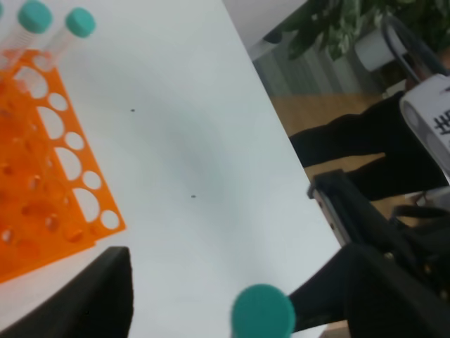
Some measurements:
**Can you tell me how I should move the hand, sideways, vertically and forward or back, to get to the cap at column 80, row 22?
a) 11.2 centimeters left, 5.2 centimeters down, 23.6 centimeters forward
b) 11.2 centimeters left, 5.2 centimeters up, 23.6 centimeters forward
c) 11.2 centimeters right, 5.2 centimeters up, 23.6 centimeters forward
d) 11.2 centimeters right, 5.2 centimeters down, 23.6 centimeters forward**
b

